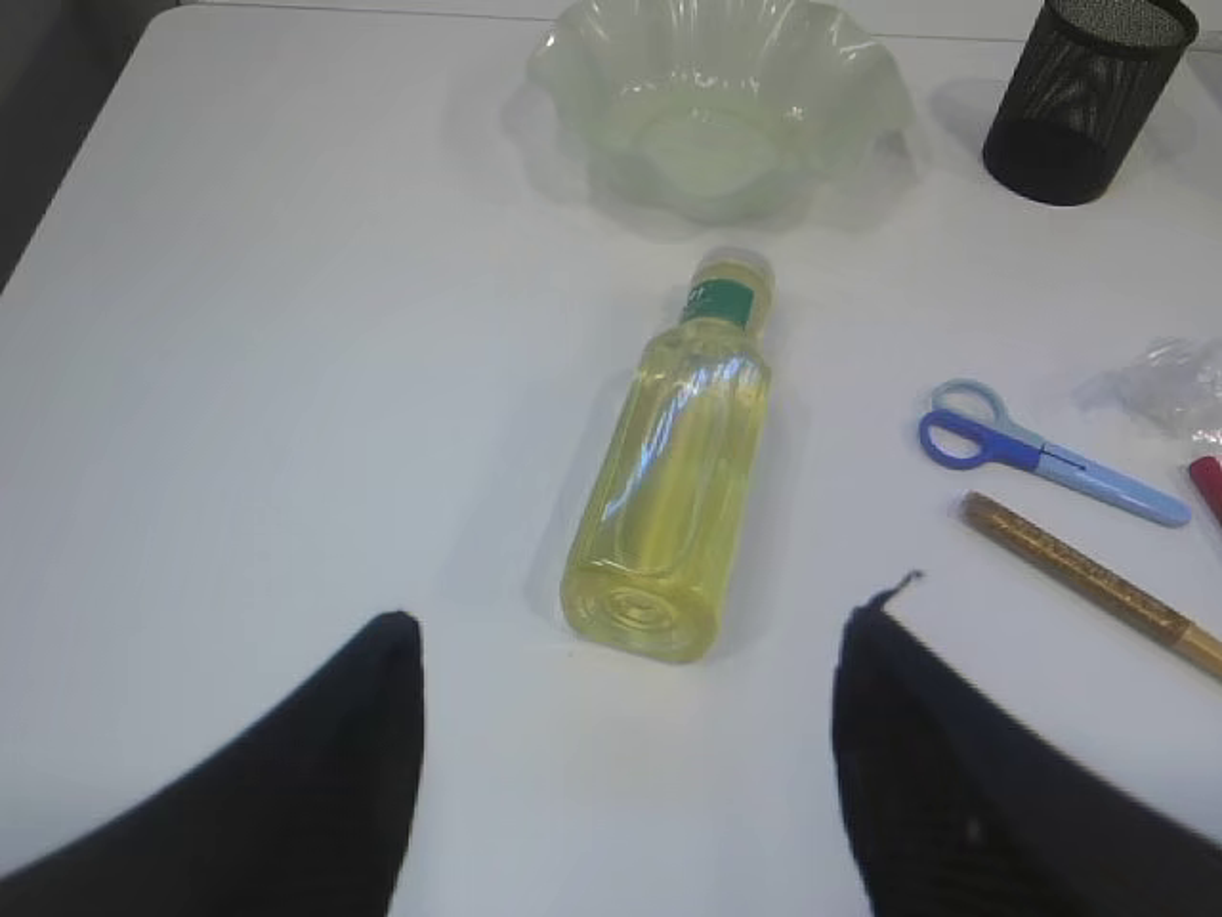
[INFO] depth to the gold pen: 40 cm
[INFO] gripper opening for the bottle: 6 cm
[INFO] the bottle observed depth: 34 cm
